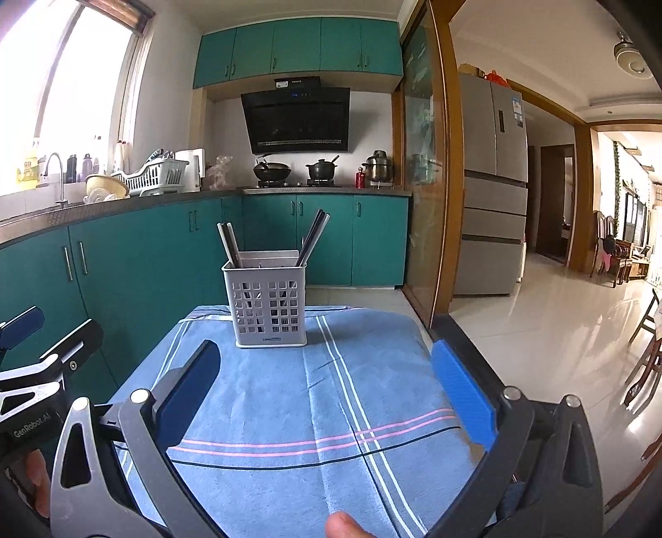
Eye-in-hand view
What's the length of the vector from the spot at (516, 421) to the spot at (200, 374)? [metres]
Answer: 0.11
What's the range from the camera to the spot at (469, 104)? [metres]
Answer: 1.43
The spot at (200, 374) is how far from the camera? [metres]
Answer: 0.09
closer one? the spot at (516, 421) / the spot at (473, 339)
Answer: spot at (516, 421)
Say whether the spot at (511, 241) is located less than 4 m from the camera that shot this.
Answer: yep
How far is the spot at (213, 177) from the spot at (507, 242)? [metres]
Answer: 2.36
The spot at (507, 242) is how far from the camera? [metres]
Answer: 1.72
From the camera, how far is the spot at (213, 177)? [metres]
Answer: 1.65
